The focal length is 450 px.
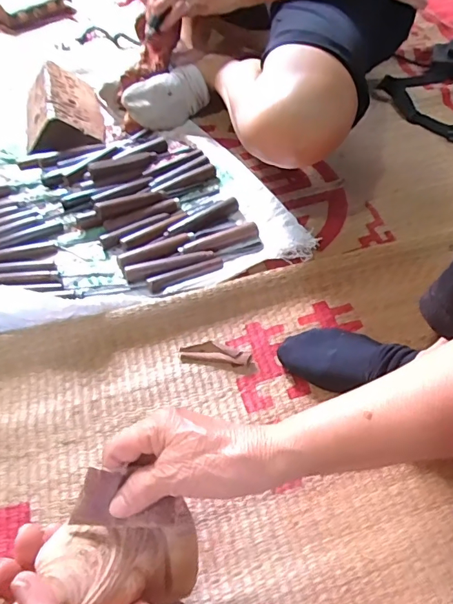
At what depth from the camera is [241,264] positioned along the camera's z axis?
60.3 centimetres

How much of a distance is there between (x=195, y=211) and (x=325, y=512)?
428 mm

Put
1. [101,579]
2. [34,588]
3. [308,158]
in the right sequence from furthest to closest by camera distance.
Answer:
[308,158]
[101,579]
[34,588]

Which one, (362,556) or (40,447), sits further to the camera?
(40,447)

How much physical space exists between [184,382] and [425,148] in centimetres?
57.1

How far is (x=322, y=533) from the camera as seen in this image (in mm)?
409

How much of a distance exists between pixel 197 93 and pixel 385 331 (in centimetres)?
51.2

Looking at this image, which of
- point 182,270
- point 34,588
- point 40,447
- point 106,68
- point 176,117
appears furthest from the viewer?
point 106,68

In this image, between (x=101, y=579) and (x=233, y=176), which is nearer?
(x=101, y=579)

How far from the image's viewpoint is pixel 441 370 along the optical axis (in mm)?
282

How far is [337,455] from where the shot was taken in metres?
0.286

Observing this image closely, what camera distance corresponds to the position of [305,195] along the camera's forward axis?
0.681m

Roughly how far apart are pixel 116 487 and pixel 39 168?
1.839 feet

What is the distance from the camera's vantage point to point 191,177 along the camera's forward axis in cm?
68.1

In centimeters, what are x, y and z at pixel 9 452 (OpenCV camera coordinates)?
(-21.9, 15.1, 45.4)

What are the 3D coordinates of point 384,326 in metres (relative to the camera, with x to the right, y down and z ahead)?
(0.188, 0.030, 0.536)

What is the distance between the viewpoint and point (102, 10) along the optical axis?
3.296 ft

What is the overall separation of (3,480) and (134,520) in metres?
0.198

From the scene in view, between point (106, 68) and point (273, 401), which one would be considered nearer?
point (273, 401)

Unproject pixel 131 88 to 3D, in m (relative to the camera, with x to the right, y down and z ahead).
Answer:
(-0.153, -0.347, 0.729)

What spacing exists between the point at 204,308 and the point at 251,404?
0.130m

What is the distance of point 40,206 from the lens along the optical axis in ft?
2.170

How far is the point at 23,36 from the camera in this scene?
98.0 centimetres
